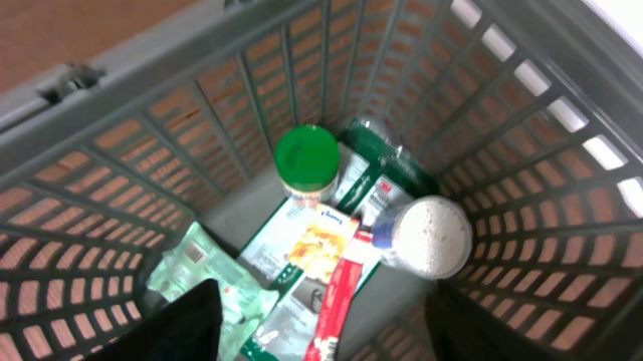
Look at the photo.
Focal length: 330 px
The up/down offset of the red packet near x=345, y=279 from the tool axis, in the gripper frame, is 7.5 inches down.
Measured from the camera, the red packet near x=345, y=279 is 14.6 inches away.
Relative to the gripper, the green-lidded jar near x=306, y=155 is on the left.
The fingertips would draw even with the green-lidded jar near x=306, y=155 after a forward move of 9.3 inches.
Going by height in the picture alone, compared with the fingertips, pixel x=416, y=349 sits lower.
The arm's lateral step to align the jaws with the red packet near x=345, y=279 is 1.0 inches to the right.
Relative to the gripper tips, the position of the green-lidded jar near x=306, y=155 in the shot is higher.
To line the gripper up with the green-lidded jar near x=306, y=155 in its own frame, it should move 0.7 inches to the left and 2.0 inches down.
